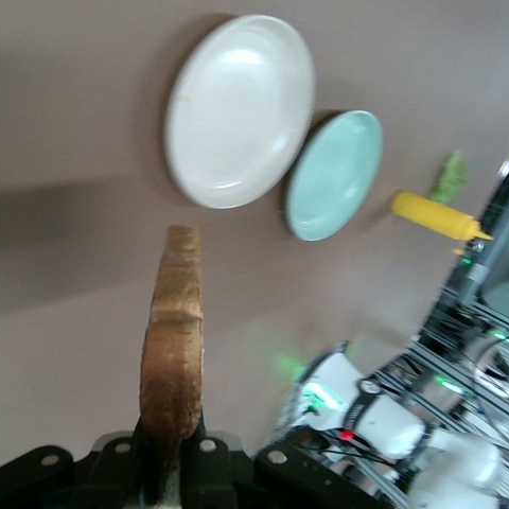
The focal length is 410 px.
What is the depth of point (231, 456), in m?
0.118
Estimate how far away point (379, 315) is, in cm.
117.8
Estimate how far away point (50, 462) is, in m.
0.108
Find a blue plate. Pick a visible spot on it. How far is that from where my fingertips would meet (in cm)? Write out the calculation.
Where the fingertips would meet: at (173, 414), depth ≈ 16.4 cm
Blue plate: at (336, 167), depth ≈ 63.1 cm
Forward = object depth - fingertip depth = 63.1 - 16.4 = 46.7 cm
Right of the fingertips ≈ 22.1 cm
Down from the fingertips ≈ -20.4 cm
Total distance = √(forward² + right² + down²) = √(46.7² + 22.1² + (-20.4)²) = 55.5 cm
